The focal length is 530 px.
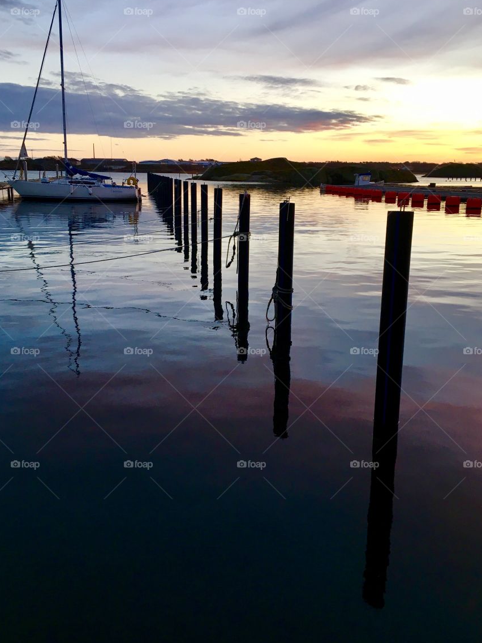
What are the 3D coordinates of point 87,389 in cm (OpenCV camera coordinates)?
(-288, 127, 993)

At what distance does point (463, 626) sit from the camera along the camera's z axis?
192 inches

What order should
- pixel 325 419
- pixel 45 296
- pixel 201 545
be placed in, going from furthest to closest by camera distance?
1. pixel 45 296
2. pixel 325 419
3. pixel 201 545

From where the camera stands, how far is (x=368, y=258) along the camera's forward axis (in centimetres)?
2658

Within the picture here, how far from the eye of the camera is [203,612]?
5.00 m

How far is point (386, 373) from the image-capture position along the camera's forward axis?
7617 millimetres

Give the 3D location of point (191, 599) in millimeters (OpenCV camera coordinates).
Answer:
(-481, 2696, 5142)

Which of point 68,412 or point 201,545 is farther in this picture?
point 68,412

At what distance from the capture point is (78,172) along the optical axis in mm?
55441

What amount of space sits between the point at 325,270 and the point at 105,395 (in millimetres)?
15580

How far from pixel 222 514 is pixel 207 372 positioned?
475cm

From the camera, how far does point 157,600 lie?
5.11 meters

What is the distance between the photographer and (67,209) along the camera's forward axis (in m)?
54.4

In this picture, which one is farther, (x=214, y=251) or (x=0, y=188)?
(x=0, y=188)

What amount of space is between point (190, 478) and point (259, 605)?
2279mm

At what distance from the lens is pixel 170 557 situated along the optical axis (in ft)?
18.6

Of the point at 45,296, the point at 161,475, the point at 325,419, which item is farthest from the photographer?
the point at 45,296

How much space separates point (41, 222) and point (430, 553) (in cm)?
4104

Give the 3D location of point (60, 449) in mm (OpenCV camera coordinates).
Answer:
(-2666, 1886, 7810)

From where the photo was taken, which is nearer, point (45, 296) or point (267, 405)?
point (267, 405)

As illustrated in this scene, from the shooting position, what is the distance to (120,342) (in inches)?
504

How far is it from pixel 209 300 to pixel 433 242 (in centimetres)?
1970

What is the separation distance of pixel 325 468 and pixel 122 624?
3.44 metres
